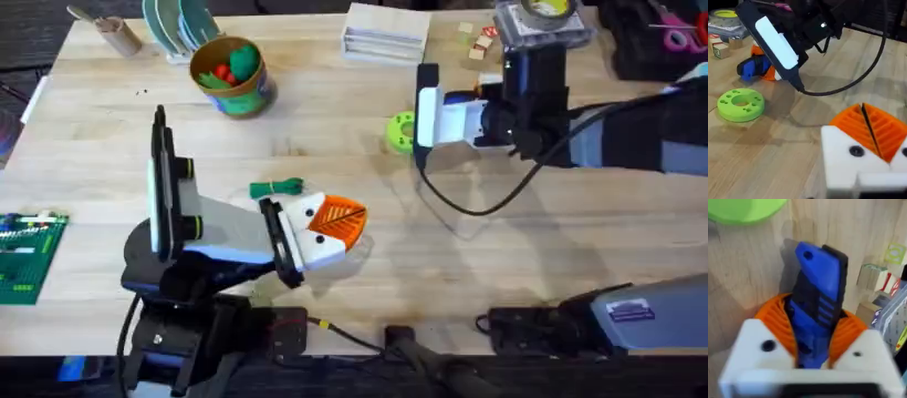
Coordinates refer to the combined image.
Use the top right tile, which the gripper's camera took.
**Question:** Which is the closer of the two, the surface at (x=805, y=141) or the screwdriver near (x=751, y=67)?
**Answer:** The surface at (x=805, y=141).

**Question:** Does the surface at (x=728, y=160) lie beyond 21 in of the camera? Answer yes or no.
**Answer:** No.

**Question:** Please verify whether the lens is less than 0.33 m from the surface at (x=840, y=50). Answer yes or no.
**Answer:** No.

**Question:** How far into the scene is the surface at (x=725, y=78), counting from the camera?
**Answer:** About 494 mm.

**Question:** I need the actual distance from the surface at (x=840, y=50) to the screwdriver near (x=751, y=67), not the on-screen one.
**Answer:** About 363 mm.

